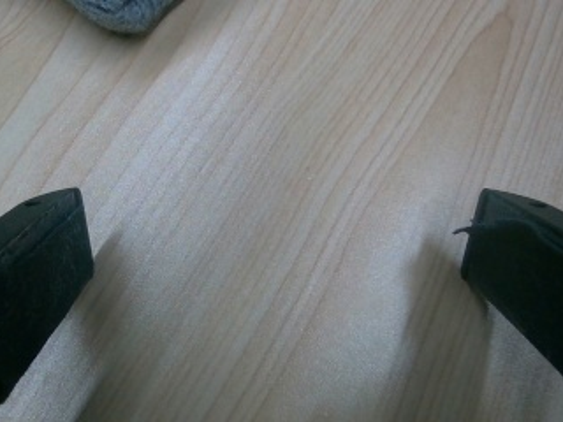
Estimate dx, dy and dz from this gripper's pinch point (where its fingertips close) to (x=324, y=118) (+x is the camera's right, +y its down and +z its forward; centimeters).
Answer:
(1.2, -2.9, 0.3)

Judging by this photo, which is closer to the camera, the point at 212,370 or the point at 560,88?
the point at 212,370

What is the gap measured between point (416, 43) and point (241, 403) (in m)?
0.121

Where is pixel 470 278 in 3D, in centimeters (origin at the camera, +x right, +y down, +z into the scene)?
(4.6, 1.7, 9.7)

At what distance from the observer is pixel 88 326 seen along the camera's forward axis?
0.087m

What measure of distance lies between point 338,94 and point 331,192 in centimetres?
3.4

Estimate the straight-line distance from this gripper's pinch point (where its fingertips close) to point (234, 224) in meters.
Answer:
0.018

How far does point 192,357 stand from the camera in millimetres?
86

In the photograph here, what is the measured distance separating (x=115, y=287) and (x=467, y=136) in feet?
0.350

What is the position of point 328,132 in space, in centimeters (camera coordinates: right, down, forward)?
(1.3, -2.3, 11.3)

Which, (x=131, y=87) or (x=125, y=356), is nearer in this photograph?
(x=125, y=356)

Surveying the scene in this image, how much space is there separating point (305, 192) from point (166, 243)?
0.039 meters

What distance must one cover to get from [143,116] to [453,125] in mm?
92

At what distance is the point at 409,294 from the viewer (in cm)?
9.7

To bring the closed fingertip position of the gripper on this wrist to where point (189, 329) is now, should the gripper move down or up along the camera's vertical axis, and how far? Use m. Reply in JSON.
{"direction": "down", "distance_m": 0.026}

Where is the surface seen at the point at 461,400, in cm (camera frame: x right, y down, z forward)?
(4.0, 4.2, 8.8)

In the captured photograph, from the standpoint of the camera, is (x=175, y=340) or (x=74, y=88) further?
(x=74, y=88)

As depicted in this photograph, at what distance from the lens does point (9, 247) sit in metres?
0.057

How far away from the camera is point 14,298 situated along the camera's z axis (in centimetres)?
5.8

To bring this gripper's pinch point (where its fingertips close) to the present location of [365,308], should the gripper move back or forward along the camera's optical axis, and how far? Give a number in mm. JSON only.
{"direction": "back", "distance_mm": 18}

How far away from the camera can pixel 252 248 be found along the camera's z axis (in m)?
0.098

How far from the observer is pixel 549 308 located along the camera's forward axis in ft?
0.227

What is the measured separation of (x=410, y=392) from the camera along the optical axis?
88 mm

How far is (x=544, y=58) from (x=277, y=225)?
0.106m

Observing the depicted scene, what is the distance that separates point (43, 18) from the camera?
0.401ft
